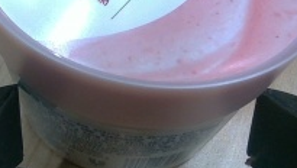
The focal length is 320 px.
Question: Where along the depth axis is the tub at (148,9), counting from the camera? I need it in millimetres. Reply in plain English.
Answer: The tub at (148,9) has a depth from the camera of 77 mm.

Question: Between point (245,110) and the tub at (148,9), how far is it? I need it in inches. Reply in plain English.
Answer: Going straight from the tub at (148,9) to point (245,110) covers 3.5 in.

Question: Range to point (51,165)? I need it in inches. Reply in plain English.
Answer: Measured from the camera, point (51,165) is 4.7 in away.

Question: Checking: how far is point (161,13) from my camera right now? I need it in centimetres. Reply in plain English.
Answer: Along the camera's viewing axis, point (161,13) is 7.7 cm out.

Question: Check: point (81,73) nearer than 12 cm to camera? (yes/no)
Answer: Yes

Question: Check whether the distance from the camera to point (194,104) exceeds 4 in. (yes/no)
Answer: No

